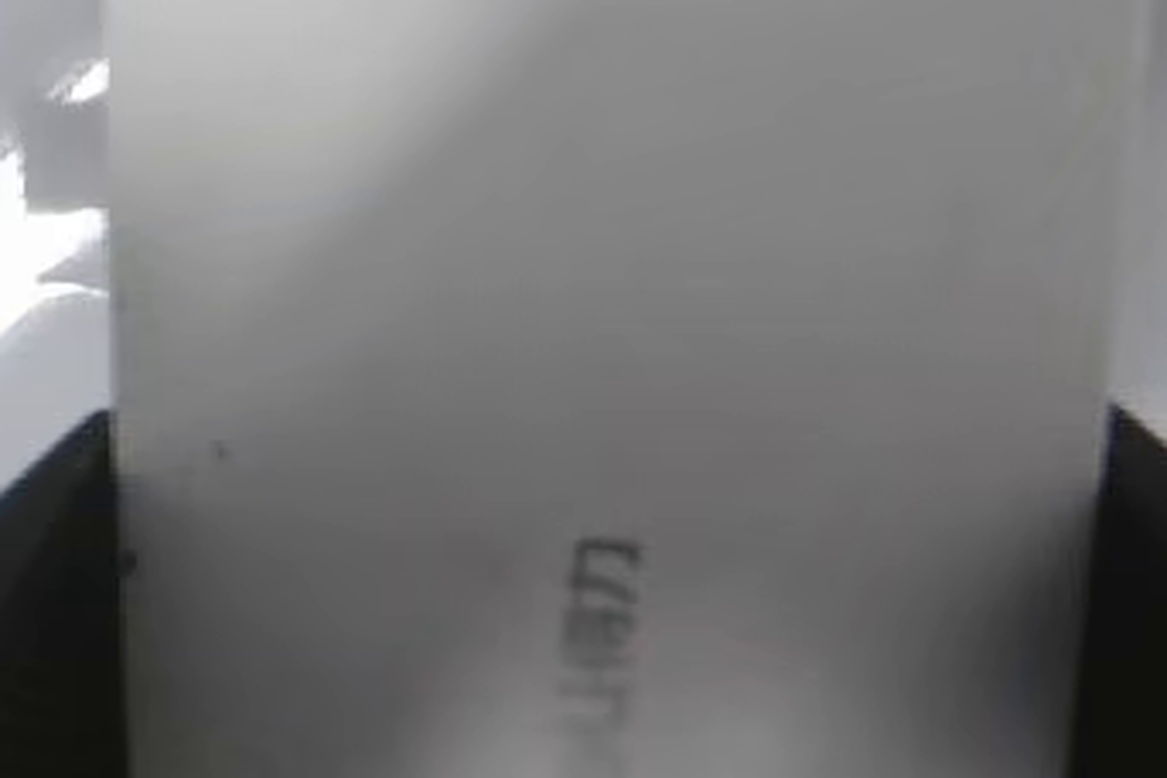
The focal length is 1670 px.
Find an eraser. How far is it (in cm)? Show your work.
Position in the image: (619, 185)
Edges: (114, 313), (1107, 313)
Span in pixels = 1107 − 114 = 993 px
Real span ≈ 6.1 cm
Depth = focal length × real span / span in pixels = 1670 × 6.1 / 993 = 10.3 cm
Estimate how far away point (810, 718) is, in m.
0.108
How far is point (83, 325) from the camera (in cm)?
19.1
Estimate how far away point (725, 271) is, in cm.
10.2
